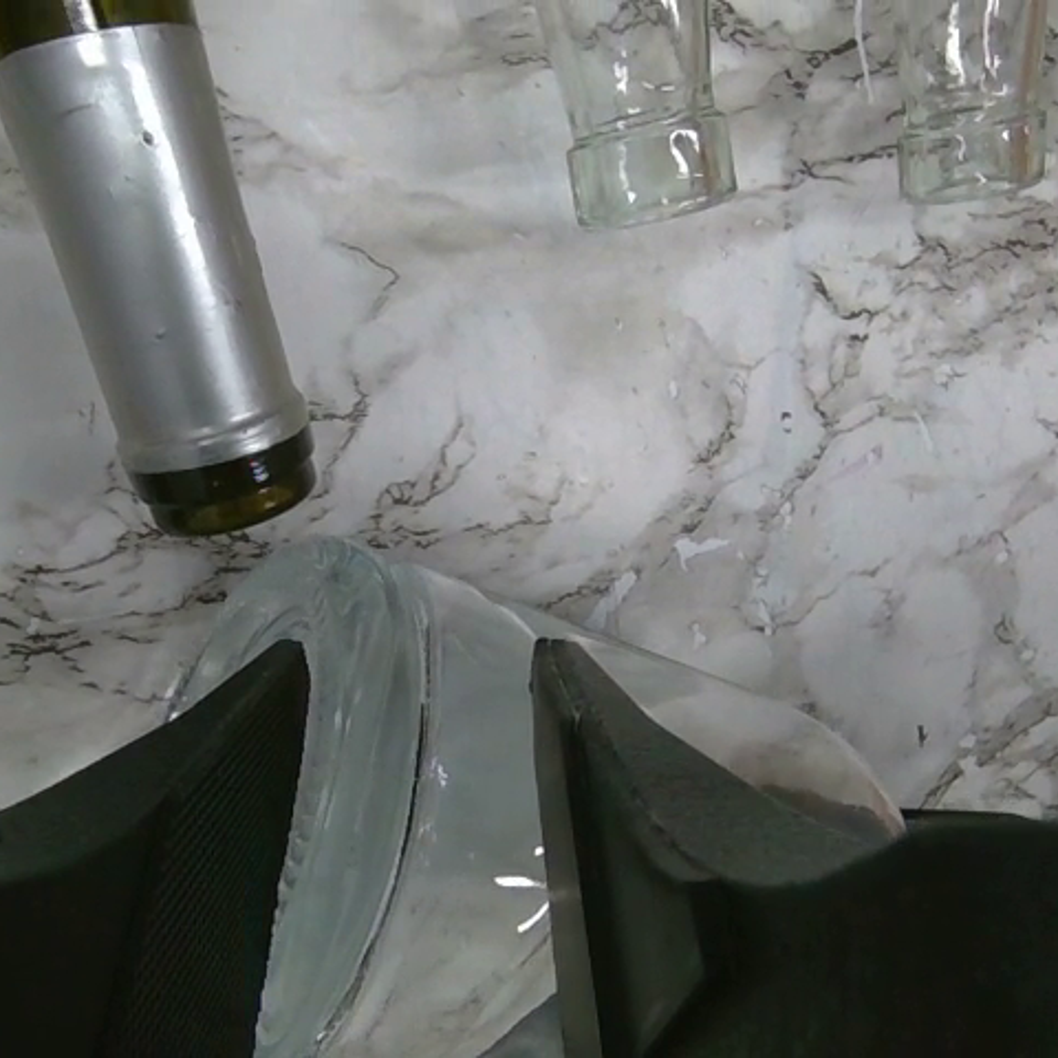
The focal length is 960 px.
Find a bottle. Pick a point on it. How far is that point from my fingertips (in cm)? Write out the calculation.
Where the fingertips would meet: at (418, 662), depth ≈ 14.9 cm
Bottle: at (95, 65), depth ≈ 12.0 cm
Forward = object depth - fingertip depth = 12.0 - 14.9 = -2.9 cm
Right of the fingertips ≈ -3.9 cm
Down from the fingertips ≈ -7.9 cm
Straight-line distance = √(forward² + right² + down²) = √((-2.9)² + (-3.9)² + (-7.9)²) = 9.3 cm
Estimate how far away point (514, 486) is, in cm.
22.8
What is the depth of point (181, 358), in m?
0.134
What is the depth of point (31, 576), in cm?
18.6
